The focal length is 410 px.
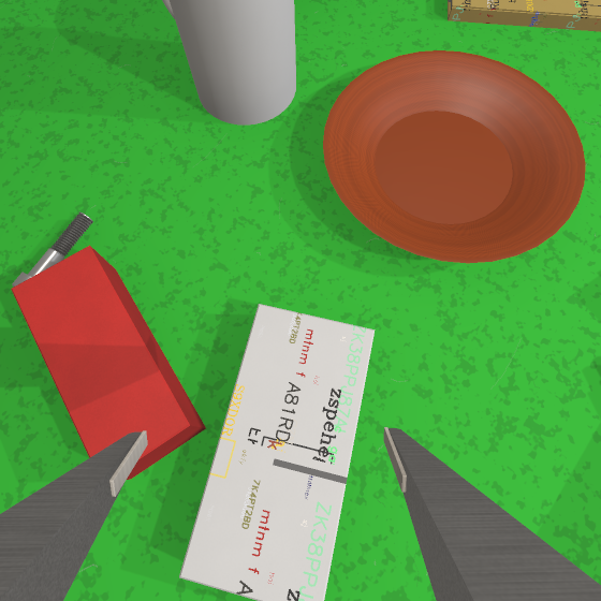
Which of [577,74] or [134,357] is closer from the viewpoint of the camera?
[134,357]

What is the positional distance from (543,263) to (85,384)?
264mm

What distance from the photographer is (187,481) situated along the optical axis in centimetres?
21.2

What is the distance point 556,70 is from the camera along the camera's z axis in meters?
0.303

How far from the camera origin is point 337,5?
328 mm

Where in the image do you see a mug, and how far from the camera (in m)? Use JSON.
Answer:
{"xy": [239, 56], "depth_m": 0.239}

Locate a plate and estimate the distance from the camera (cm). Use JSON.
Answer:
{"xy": [454, 157], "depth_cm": 27.3}

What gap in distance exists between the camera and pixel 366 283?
248 millimetres

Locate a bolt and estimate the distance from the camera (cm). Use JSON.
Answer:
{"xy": [59, 247], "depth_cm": 24.7}

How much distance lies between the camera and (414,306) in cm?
24.3

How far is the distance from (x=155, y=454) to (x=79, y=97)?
0.261 m

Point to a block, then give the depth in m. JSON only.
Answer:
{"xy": [105, 358], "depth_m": 0.200}

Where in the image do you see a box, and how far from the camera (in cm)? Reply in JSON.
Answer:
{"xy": [281, 459], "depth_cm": 19.6}

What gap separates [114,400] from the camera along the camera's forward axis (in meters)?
0.193

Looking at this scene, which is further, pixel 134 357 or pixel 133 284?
pixel 133 284

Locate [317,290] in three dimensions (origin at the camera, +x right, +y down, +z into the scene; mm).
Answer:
(10, -6, 247)

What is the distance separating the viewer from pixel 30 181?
27.6 centimetres

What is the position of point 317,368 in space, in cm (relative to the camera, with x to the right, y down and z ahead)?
(0.9, 3.5, 21.0)

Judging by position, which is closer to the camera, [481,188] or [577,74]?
[481,188]

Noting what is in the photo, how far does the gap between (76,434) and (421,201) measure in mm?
242

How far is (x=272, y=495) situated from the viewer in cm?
19.1

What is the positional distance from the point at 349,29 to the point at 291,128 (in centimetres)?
10.5
